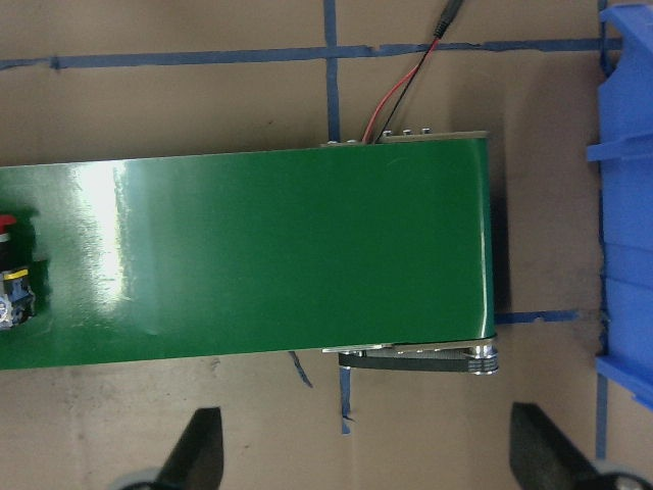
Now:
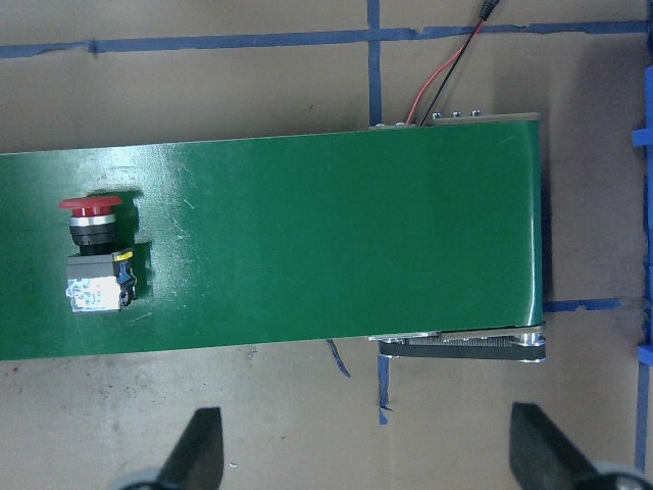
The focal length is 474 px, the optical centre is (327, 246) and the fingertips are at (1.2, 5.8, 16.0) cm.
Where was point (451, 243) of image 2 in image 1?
[402, 257]
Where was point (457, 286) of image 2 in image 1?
[410, 299]
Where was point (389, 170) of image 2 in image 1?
[339, 187]
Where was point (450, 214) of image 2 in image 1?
[401, 229]
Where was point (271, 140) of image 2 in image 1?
[221, 158]
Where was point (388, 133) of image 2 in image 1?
[338, 150]
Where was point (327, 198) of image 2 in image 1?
[277, 214]
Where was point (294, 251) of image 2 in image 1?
[244, 266]
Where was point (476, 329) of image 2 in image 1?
[429, 341]
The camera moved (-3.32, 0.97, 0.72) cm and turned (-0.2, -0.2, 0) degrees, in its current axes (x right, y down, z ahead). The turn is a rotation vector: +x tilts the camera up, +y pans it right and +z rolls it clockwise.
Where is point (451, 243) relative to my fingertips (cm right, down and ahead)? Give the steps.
Match in image 1: (402, 257)
Lens distortion: small
Without the rotation = (402, 257) rotated by (0.2, 0.2, 0) degrees = (404, 255)
Disparity in x = 404 - 451 = -47 px
Pixels from centre = 404 - 327 = 77 px
Depth = (focal length * move right - pixels from centre * move ahead) / disparity = (474 * (-3.32) - 77 * 0.72) / (-47) = (-1573.68 - 55.44) / (-47) = -1629.12 / (-47) = 34.7 cm
Right of the camera = (x - centre x) * depth / focal length = (451 - 327) * 34.7 / 474 = 9.1 cm
Down from the camera = (y - centre y) * depth / focal length = (243 - 246) * 34.7 / 474 = -0.2 cm
Offset = (right, down, depth) - fingertips = (9.1, -0.2, 34.7) - (1.2, 5.8, 16.0) = (7.9, -6.0, 18.7) cm
If I closed now, would that point be between the fingertips? no
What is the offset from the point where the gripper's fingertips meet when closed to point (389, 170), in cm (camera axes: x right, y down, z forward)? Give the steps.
Match in image 1: (339, 187)
Lens distortion: small
Without the rotation = (339, 187) rotated by (0.2, 0.2, 0) degrees = (341, 185)
Disparity in x = 341 - 389 = -48 px
Pixels from centre = 341 - 327 = 14 px
Depth = (focal length * move right - pixels from centre * move ahead) / disparity = (474 * (-3.32) - 14 * 0.72) / (-48) = (-1573.68 - 10.08) / (-48) = -1583.76 / (-48) = 33.0 cm
Right of the camera = (x - centre x) * depth / focal length = (389 - 327) * 33.0 / 474 = 4.3 cm
Down from the camera = (y - centre y) * depth / focal length = (170 - 246) * 33.0 / 474 = -5.3 cm
Offset = (right, down, depth) - fingertips = (4.3, -5.3, 33.0) - (1.2, 5.8, 16.0) = (3.1, -11.1, 17.0) cm
If I closed now, would that point be between the fingertips? no
